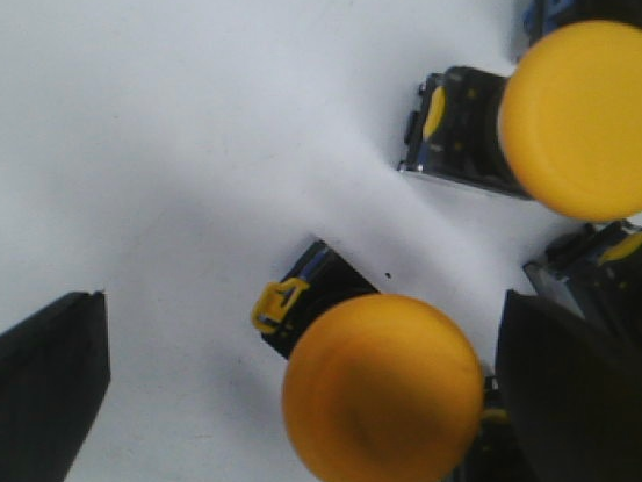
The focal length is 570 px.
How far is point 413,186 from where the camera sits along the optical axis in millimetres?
184

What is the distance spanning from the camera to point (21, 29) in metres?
0.160

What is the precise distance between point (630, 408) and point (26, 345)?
0.257 feet

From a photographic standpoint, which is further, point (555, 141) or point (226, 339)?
point (226, 339)

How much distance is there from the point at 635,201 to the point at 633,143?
1.1cm

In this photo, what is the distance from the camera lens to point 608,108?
111mm

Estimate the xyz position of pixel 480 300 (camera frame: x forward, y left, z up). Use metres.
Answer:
(0.192, -0.052, -0.019)

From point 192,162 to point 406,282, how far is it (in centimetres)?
7.9

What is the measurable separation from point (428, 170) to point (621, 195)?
5.3cm

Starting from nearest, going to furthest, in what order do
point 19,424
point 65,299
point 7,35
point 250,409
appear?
point 19,424 < point 65,299 < point 7,35 < point 250,409

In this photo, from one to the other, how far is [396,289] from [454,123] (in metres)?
0.065

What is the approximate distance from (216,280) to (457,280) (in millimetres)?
78

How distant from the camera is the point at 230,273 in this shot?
0.177 m

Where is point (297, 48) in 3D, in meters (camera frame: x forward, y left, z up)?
(0.172, 0.007, 0.060)

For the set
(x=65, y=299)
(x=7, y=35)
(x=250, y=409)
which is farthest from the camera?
(x=250, y=409)

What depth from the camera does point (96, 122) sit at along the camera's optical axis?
16.6 cm

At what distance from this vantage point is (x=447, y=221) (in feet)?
0.613

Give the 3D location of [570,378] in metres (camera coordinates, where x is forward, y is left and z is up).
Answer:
(0.086, -0.036, -0.020)

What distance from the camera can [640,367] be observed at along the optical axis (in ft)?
0.255

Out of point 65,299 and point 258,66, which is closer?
point 65,299

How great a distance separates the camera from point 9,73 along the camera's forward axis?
0.160 meters

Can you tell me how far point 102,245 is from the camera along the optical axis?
0.170m

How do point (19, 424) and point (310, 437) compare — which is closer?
point (19, 424)
